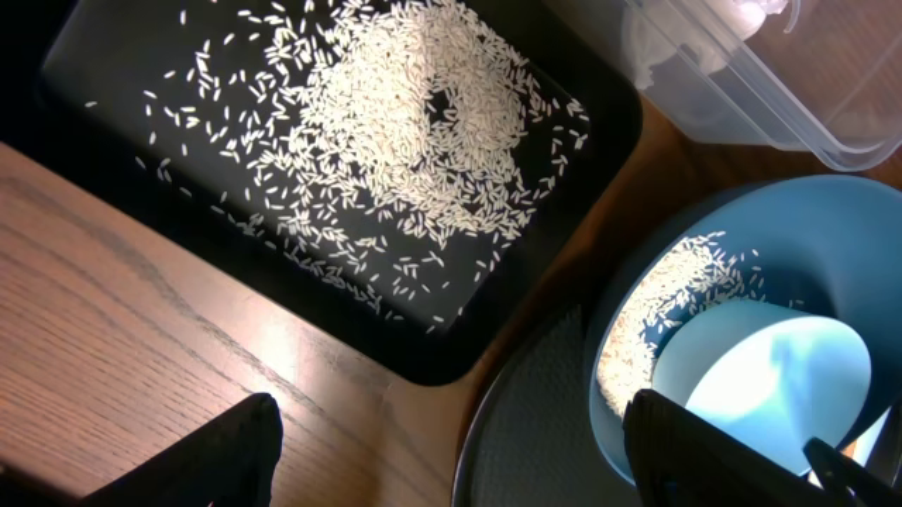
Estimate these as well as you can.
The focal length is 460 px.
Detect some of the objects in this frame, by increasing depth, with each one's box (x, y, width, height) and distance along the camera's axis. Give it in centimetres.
1. black tray: [39, 0, 602, 384], 23.1 cm
2. blue bowl: [583, 175, 319, 308], 27.0 cm
3. light blue cup: [653, 300, 218, 175], 27.8 cm
4. clear plastic container: [544, 0, 358, 172], 27.9 cm
5. dark gray round mat: [452, 308, 188, 199], 30.0 cm

